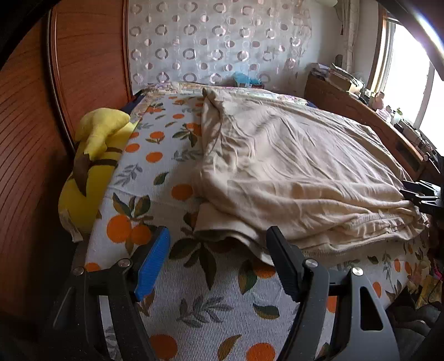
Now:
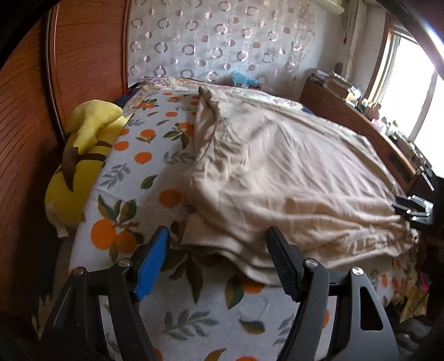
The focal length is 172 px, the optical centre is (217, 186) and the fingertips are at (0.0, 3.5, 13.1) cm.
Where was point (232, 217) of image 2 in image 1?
[241, 202]
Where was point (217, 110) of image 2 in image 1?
[222, 109]
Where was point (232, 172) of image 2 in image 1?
[239, 164]
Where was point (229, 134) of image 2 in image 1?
[234, 130]
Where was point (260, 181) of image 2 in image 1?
[267, 170]
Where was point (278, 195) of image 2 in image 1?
[284, 181]
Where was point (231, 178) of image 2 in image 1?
[239, 169]
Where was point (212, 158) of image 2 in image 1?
[219, 152]
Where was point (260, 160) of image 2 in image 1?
[266, 152]
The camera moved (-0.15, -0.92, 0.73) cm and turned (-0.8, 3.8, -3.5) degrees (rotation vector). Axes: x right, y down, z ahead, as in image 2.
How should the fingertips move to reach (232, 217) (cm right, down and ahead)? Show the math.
Same point in image 1: (241, 202)
Lens distortion: small
Without the rotation = (241, 202) rotated by (0.8, -3.8, 3.5) degrees = (229, 201)
Shift in y = 201 − 217 = -16 px
Pixels from centre = 201 − 186 = 15 px
Depth = (focal length × move down − pixels from centre × move ahead) / shift = (172 × (-0.92) − 15 × 0.73) / (-16) = (-158.24 − 10.95) / (-16) = -169.19 / (-16) = 10.6 cm
Right of the camera = (x − centre x) × depth / focal length = (232 − 217) × 10.6 / 172 = 0.9 cm
Down from the camera = (y − centre y) × depth / focal length = (217 − 186) × 10.6 / 172 = 1.9 cm
From the fingertips = (right, down, depth) − fingertips = (0.9, 1.9, 10.6) − (0.0, 3.5, 13.1) = (0.9, -1.6, -2.5) cm
Is that point where the fingertips would close? no
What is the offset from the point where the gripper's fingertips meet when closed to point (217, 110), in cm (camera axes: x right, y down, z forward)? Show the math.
Same point in image 1: (222, 109)
Lens distortion: small
Without the rotation = (222, 109) rotated by (0.8, -3.8, 3.5) degrees = (215, 106)
Shift in y = 106 − 110 = -4 px, too small to triangulate
Depth ≈ 23.7 cm
Right of the camera ≈ 0.0 cm
Down from the camera ≈ -11.3 cm
From the fingertips = (right, down, depth) − fingertips = (0.0, -11.3, 23.7) − (0.0, 3.5, 13.1) = (0.0, -14.8, 10.6) cm
Is that point where the fingertips would close? no
